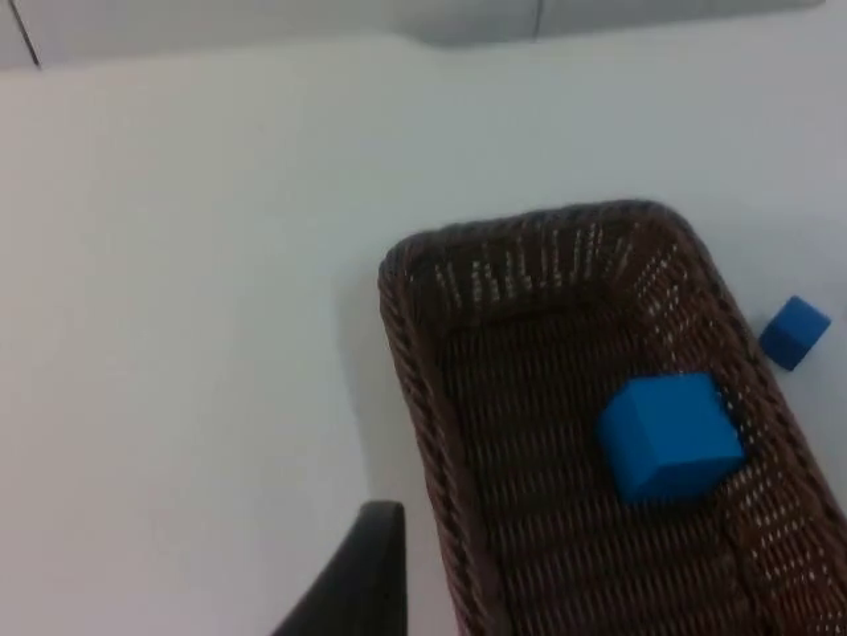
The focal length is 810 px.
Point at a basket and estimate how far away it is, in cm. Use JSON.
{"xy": [412, 372], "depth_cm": 42.1}
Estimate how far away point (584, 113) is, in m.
0.636
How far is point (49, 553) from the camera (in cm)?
42.5
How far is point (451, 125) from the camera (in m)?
0.616
